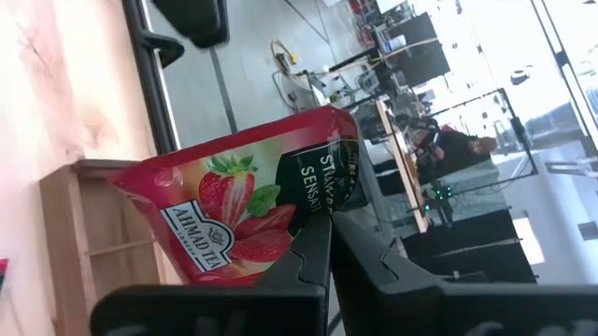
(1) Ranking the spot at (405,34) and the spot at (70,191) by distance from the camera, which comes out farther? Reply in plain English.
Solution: It's the spot at (405,34).
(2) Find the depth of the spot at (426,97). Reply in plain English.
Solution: The depth is 321 centimeters.
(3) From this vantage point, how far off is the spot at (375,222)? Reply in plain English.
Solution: Depth: 316 centimeters.
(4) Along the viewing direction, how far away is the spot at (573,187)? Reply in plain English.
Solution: It's about 292 centimeters away.
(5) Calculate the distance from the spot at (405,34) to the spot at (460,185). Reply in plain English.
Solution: They're about 167 centimeters apart.
